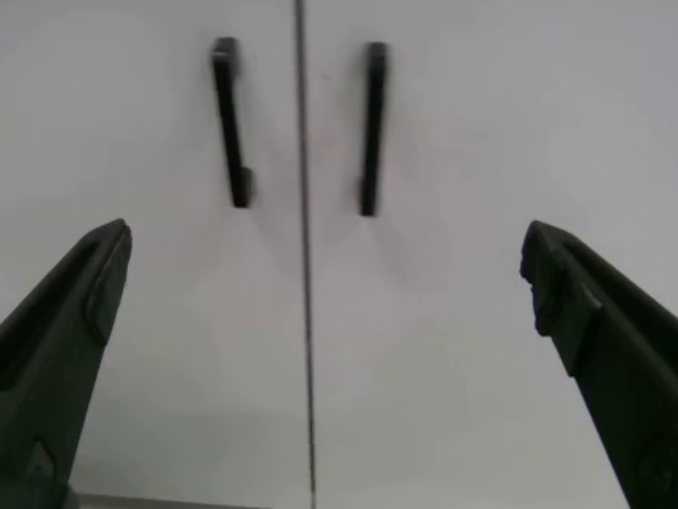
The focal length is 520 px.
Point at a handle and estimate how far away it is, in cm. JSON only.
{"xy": [224, 51], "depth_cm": 27.0}
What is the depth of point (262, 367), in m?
0.479
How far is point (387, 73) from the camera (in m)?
0.266
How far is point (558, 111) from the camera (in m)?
0.293
